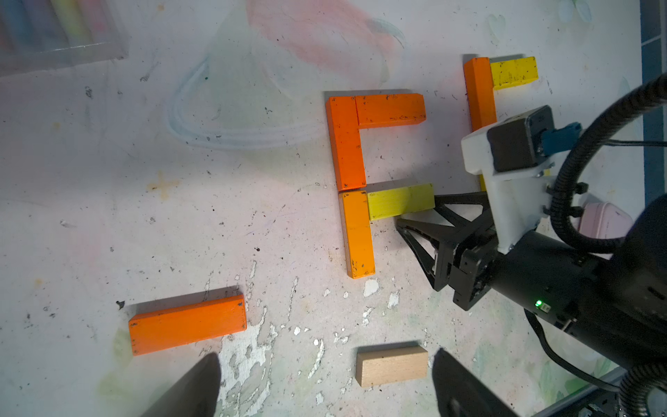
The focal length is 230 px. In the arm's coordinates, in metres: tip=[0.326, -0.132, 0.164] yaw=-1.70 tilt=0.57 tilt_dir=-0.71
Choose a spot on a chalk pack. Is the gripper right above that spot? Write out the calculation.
Chalk pack: pixel (55, 29)
Spot straight below the gripper: (276, 276)
Error right in the image ≈ -0.162 m
Error up in the image ≈ 0.186 m
Image right, in the arm's axes = (cos(yaw), sin(yaw)) = (cos(-1.70), sin(-1.70)) = (-0.129, -0.992)
Image up, in the arm's axes = (-sin(yaw), cos(yaw)) = (0.992, -0.129)
Move = error right × image right + error up × image up = -0.162 × (-0.129, -0.992) + 0.186 × (0.992, -0.129) = (0.205, 0.137) m
Goal = tip + move = (0.326, -0.132) + (0.205, 0.137) = (0.531, 0.005) m
Distance to move = √(0.205² + 0.137²) = 0.247 m
Lined up (within 0.02 m)? 0.247 ≥ 0.02, so no
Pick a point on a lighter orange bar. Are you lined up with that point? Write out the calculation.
Lighter orange bar: pixel (356, 234)
Spot straight below the gripper: (276, 276)
Error right in the image ≈ 0.083 m
Error up in the image ≈ 0.040 m
Image right, in the arm's axes = (cos(yaw), sin(yaw)) = (cos(-1.70), sin(-1.70)) = (-0.129, -0.992)
Image up, in the arm's axes = (-sin(yaw), cos(yaw)) = (0.992, -0.129)
Move = error right × image right + error up × image up = 0.083 × (-0.129, -0.992) + 0.040 × (0.992, -0.129) = (0.029, -0.087) m
Goal = tip + move = (0.326, -0.132) + (0.029, -0.087) = (0.355, -0.219) m
Distance to move = √(0.029² + (-0.087)²) = 0.092 m
Lined up (within 0.02 m)? 0.092 ≥ 0.02, so no
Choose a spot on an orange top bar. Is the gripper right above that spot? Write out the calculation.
Orange top bar: pixel (390, 111)
Spot straight below the gripper: (276, 276)
Error right in the image ≈ 0.120 m
Error up in the image ≈ 0.166 m
Image right, in the arm's axes = (cos(yaw), sin(yaw)) = (cos(-1.70), sin(-1.70)) = (-0.129, -0.992)
Image up, in the arm's axes = (-sin(yaw), cos(yaw)) = (0.992, -0.129)
Move = error right × image right + error up × image up = 0.120 × (-0.129, -0.992) + 0.166 × (0.992, -0.129) = (0.149, -0.140) m
Goal = tip + move = (0.326, -0.132) + (0.149, -0.140) = (0.475, -0.272) m
Distance to move = √(0.149² + (-0.140)²) = 0.204 m
Lined up (within 0.02 m)? 0.204 ≥ 0.02, so no
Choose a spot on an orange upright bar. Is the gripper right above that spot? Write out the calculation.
Orange upright bar: pixel (346, 144)
Spot straight below the gripper: (276, 276)
Error right in the image ≈ 0.069 m
Error up in the image ≈ 0.127 m
Image right, in the arm's axes = (cos(yaw), sin(yaw)) = (cos(-1.70), sin(-1.70)) = (-0.129, -0.992)
Image up, in the arm's axes = (-sin(yaw), cos(yaw)) = (0.992, -0.129)
Move = error right × image right + error up × image up = 0.069 × (-0.129, -0.992) + 0.127 × (0.992, -0.129) = (0.117, -0.085) m
Goal = tip + move = (0.326, -0.132) + (0.117, -0.085) = (0.443, -0.217) m
Distance to move = √(0.117² + (-0.085)²) = 0.145 m
Lined up (within 0.02 m)? 0.145 ≥ 0.02, so no
